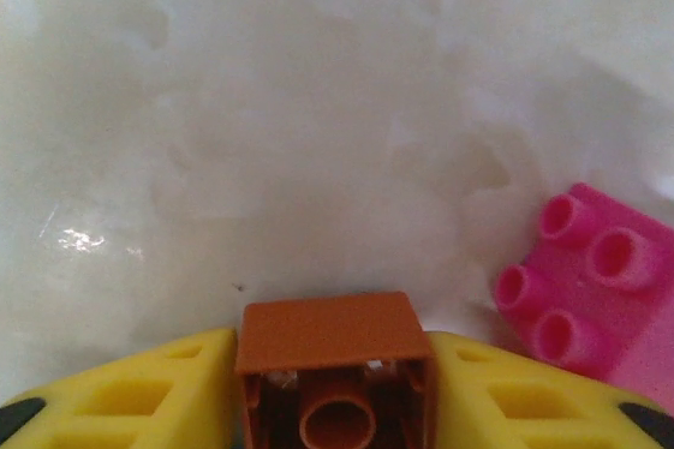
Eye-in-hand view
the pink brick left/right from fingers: Right by 4 centimetres
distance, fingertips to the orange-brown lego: 1 centimetre
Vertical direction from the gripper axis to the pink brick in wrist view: Up
